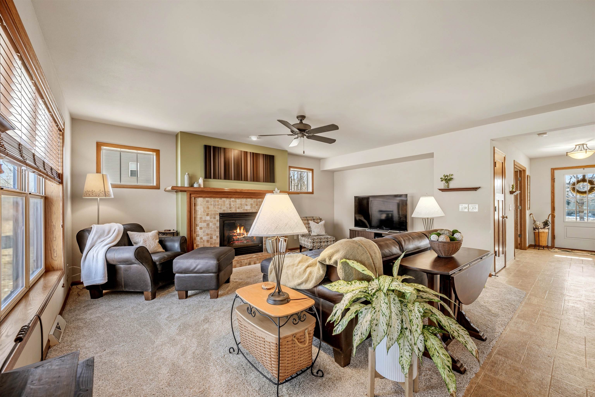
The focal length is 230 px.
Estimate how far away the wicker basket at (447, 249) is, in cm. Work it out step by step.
Edge pixels: (428, 241), (462, 242)
Physical size ≈ 27.5 cm
Apparent size = √((462 - 428)² + (242 - 241)²) = 34 px
Depth = focal length · physical size / apparent size = 230 · 27.5 / 34 = 186.0 cm
